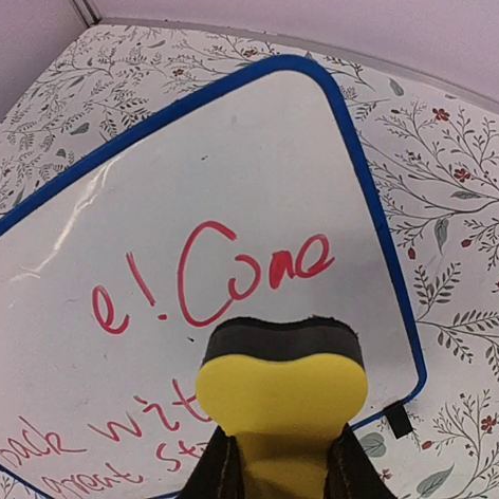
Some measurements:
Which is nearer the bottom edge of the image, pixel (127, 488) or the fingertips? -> Pixel (127, 488)
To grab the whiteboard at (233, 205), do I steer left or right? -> Left
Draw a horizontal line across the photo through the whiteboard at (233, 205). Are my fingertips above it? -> No
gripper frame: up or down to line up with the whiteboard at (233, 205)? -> Up
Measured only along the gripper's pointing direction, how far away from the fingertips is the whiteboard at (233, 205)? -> About 6.1 cm
